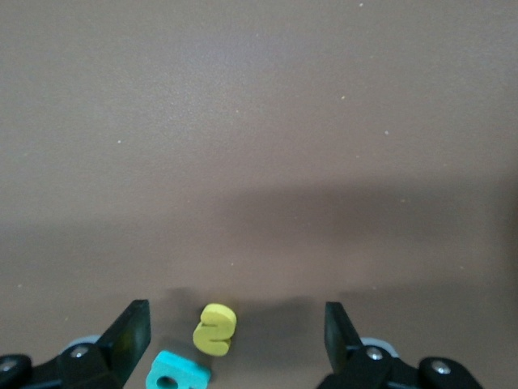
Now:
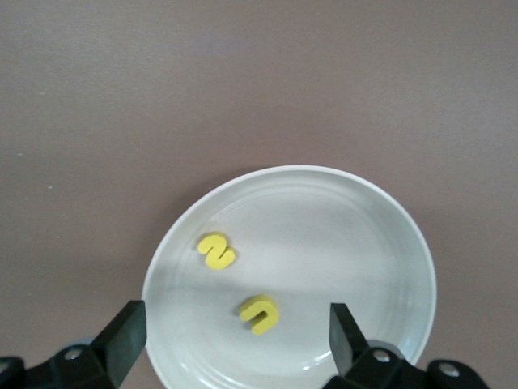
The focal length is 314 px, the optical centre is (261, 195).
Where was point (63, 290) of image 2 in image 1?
[422, 273]
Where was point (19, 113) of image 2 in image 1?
[337, 42]
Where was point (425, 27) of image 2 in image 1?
out of view
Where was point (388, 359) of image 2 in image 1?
on the gripper
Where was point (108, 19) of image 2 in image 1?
out of view
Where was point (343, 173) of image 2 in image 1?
out of view
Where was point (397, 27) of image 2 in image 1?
out of view
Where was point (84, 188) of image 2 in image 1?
[434, 121]
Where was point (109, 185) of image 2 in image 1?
[469, 107]
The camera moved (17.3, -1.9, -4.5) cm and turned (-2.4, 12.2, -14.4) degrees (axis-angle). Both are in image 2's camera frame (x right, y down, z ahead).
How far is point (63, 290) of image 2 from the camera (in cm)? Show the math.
In image 1: (422, 273)
Lens distortion: small
Corrected for the turn = (422, 273) rotated by (2.4, -12.2, 14.4) degrees = (324, 281)
Disparity in x = 324 - 63 = 261 px
Pixels from centre = 324 - 261 = 63 px
Depth = (focal length * move right - pixels from centre * move ahead) / disparity = (314 * 17.3 - 63 * (-4.5)) / 261 = (5432.2 - (-283.5)) / 261 = 5715.7 / 261 = 21.9 cm
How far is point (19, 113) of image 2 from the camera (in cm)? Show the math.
In image 1: (337, 42)
Lens distortion: small
Corrected for the turn = (337, 42) rotated by (2.4, -12.2, 14.4) degrees = (306, 47)
Disparity in x = 306 - 19 = 287 px
Pixels from centre = 306 - 261 = 45 px
Depth = (focal length * move right - pixels from centre * move ahead) / disparity = (314 * 17.3 - 45 * (-4.5)) / 287 = (5432.2 - (-202.5)) / 287 = 5634.7 / 287 = 19.6 cm
